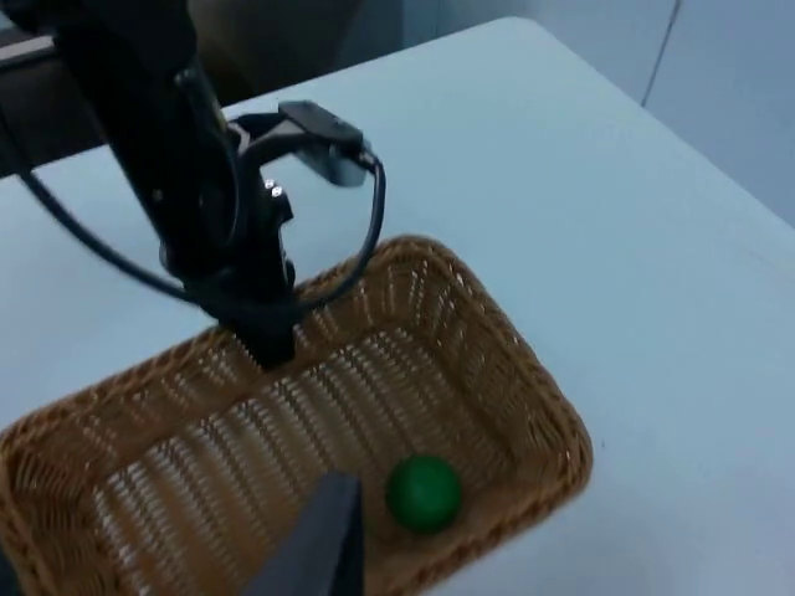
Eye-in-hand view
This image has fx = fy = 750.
true width of the green ball: 4.5 cm
the green ball distance from viewpoint: 44.7 cm
depth reading for the basket: 49.2 cm
